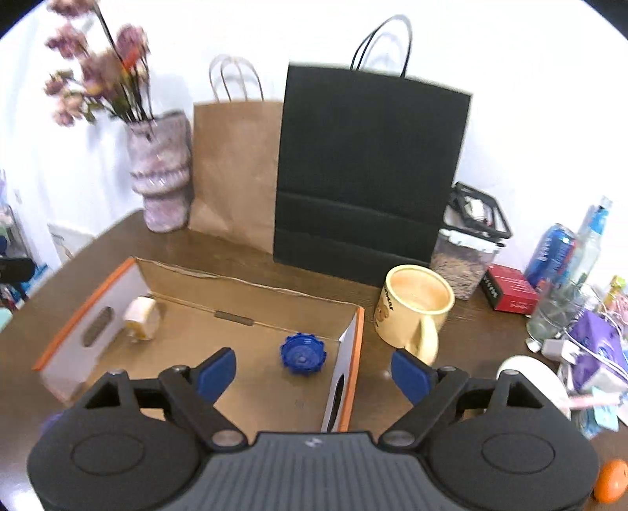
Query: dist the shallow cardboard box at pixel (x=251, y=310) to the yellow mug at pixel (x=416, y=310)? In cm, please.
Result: 21.1 cm.
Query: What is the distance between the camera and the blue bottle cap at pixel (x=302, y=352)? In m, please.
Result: 0.341 m.
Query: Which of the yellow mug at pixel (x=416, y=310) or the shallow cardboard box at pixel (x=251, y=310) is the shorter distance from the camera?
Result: The yellow mug.
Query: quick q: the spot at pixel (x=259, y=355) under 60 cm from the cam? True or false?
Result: True.
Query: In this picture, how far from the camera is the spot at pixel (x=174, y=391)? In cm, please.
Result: 7.5 cm.
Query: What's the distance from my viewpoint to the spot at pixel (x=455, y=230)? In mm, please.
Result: 393 mm.
